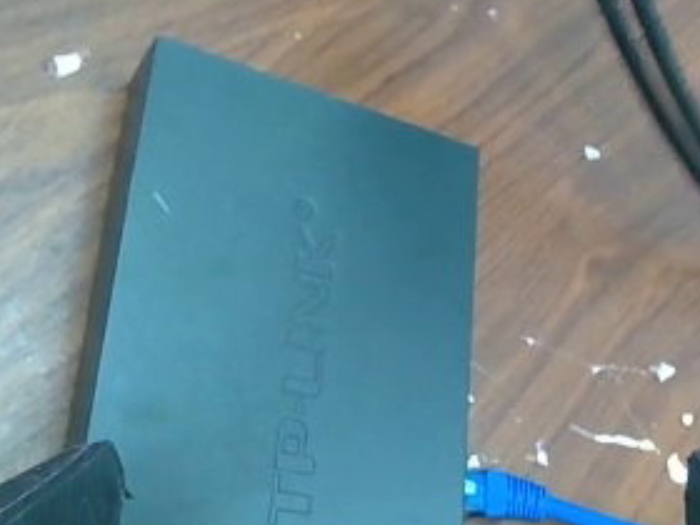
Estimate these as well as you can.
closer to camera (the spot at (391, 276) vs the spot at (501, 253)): The spot at (391, 276).
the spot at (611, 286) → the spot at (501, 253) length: 5 cm.
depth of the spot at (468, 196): 29 cm.
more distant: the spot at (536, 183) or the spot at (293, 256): The spot at (536, 183).
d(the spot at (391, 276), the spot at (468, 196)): 4 cm.
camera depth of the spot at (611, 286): 34 cm.
